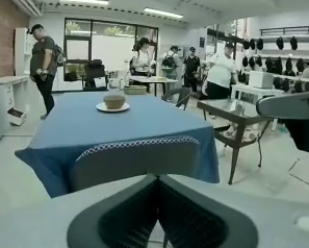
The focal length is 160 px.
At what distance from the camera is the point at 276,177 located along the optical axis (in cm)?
139.4

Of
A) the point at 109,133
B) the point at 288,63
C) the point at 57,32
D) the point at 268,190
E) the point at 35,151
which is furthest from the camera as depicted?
the point at 57,32

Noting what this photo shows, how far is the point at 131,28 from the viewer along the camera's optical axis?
16.132ft

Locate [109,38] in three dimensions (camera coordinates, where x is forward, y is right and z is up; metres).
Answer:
(4.805, -1.572, 2.935)

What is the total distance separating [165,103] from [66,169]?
0.614 m

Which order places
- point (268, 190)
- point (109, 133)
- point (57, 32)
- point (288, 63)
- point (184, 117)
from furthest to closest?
point (57, 32)
point (288, 63)
point (268, 190)
point (184, 117)
point (109, 133)

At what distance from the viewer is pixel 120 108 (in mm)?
708

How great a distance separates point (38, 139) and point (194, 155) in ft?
1.464

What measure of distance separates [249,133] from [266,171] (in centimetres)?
53.5

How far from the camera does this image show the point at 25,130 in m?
2.054

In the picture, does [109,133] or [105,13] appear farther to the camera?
[105,13]

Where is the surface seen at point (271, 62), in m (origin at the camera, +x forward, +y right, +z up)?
(2.698, 2.517, 1.243)

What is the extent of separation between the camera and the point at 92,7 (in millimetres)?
4097

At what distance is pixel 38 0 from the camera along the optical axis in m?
3.041

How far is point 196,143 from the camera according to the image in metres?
0.436

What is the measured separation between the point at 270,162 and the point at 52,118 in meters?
2.181

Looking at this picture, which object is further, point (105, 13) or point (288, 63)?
point (105, 13)

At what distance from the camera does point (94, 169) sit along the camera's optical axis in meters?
0.360

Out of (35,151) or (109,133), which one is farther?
(109,133)

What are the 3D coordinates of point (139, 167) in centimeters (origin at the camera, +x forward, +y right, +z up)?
(39.6, -3.7, -11.0)

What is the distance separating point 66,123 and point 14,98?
313.7 cm

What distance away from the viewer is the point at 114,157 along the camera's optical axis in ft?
1.180

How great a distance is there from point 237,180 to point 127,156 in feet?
4.687
